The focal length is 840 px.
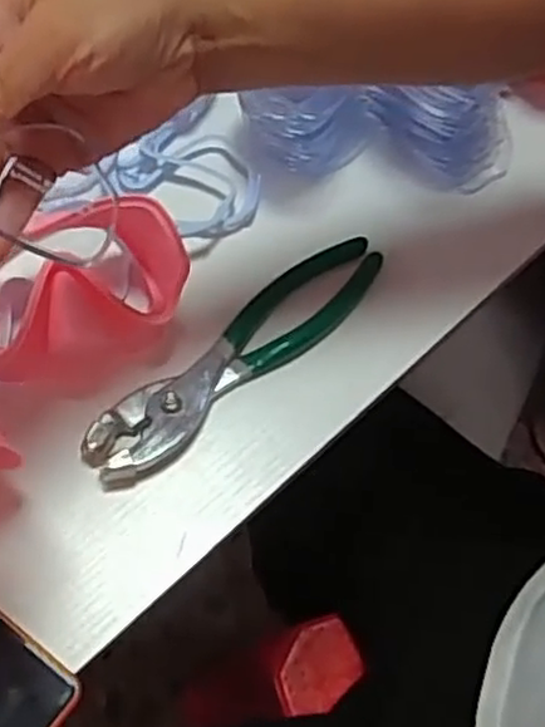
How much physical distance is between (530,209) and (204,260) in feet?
0.650

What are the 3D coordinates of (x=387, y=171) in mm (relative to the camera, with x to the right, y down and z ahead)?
(66, -116, 532)

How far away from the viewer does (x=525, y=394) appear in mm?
1317

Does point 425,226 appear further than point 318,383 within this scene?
Yes

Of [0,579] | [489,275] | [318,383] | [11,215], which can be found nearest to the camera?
[11,215]

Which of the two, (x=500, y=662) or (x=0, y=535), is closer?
(x=0, y=535)

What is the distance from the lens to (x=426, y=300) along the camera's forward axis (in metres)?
0.491

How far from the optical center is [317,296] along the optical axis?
0.481 m

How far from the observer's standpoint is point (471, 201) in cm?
53.2

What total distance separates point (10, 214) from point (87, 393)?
15.5 cm

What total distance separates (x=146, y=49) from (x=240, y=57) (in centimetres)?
4.8

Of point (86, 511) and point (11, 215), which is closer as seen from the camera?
point (11, 215)

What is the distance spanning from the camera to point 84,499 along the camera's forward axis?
0.415m

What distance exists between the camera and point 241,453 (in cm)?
43.6

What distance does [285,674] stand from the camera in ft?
2.214

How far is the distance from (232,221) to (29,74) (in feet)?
0.756

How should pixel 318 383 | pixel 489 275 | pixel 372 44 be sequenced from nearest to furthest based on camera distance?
pixel 372 44 < pixel 318 383 < pixel 489 275

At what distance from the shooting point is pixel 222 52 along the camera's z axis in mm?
324

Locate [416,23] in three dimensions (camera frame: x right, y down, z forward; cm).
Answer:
(5.3, -13.2, 34.4)

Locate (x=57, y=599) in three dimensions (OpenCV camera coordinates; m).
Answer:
(-0.103, 0.113, 0.387)

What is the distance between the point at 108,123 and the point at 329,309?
19.3 centimetres

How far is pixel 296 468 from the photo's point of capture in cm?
43.7

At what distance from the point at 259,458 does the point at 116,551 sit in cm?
8.8
